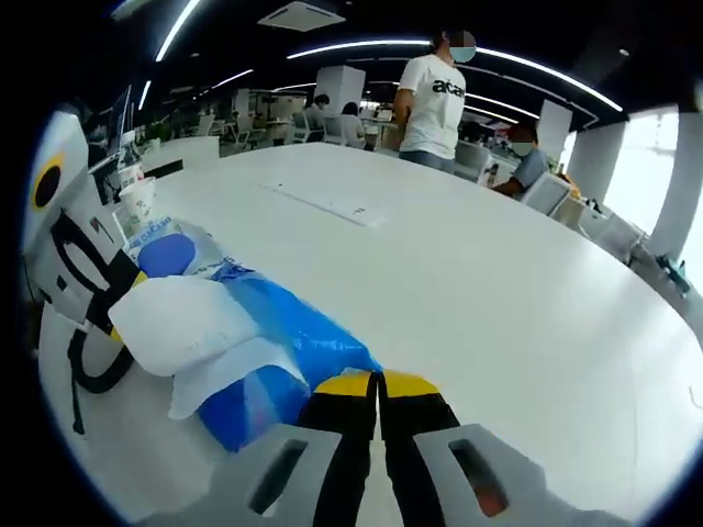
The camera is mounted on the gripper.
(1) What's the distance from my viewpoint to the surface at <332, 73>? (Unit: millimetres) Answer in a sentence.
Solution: From the viewpoint of this photo, the surface at <332, 73> is 3489 mm away.
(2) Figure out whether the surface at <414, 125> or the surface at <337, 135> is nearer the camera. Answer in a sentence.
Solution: Of the two, the surface at <337, 135> and the surface at <414, 125>, the one nearest the camera is the surface at <414, 125>.
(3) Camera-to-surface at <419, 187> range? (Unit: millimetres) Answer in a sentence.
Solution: The scene depth at the surface at <419, 187> is 559 mm.
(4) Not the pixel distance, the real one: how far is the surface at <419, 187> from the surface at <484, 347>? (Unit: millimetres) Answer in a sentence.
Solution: Taking depth into account, the surface at <419, 187> and the surface at <484, 347> are 467 mm apart.
